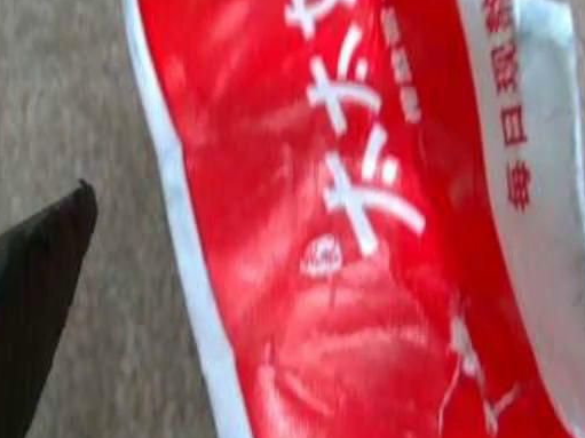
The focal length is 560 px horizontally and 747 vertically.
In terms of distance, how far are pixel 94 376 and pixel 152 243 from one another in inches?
1.20

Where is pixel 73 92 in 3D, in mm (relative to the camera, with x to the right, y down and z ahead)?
(-64, -28, 162)

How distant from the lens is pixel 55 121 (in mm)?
158

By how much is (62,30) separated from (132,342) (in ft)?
0.253

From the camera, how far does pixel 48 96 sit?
160mm

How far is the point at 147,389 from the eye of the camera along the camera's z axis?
141mm

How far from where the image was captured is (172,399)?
142 millimetres

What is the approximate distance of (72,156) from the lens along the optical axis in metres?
0.156

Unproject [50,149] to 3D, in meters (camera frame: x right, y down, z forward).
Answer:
(-0.068, -0.015, 0.155)

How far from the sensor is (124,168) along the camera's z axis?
0.158m

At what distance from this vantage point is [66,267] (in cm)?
11.1

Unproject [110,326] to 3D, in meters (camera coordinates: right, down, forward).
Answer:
(-0.047, 0.021, 0.144)

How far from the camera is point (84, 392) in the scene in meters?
0.138

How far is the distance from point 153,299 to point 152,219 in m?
0.017

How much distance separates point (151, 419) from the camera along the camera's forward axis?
0.458ft

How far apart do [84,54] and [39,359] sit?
0.090m
